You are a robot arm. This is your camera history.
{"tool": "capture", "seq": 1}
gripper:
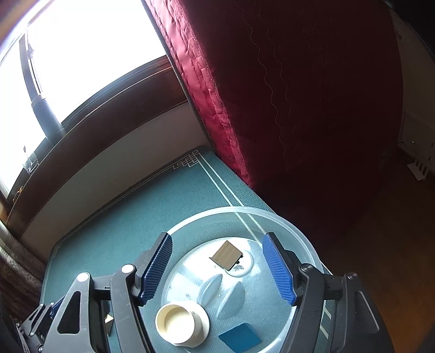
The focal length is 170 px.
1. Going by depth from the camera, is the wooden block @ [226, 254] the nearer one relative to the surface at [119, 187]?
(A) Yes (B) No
(A)
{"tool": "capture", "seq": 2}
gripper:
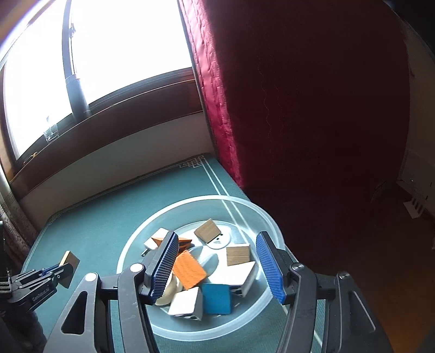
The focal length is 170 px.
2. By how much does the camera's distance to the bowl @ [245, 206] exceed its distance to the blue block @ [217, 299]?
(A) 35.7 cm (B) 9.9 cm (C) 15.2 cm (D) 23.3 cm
(B)
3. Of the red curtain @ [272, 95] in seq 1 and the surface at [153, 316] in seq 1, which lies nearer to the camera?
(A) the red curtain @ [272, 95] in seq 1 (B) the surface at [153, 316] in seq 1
(B)
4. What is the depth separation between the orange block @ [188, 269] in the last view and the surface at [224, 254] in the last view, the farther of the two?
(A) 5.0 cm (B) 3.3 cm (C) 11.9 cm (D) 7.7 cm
(A)
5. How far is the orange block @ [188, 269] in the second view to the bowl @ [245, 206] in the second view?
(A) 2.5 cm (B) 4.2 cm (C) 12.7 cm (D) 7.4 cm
(C)
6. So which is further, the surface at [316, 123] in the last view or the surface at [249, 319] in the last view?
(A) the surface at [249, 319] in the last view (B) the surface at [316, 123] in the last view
(B)
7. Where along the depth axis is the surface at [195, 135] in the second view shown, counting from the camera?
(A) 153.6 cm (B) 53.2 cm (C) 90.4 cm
(B)
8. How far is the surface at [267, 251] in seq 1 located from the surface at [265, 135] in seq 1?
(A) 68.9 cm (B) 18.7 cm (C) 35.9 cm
(B)
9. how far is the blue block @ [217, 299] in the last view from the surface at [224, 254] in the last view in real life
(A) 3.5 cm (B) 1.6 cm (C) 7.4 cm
(C)
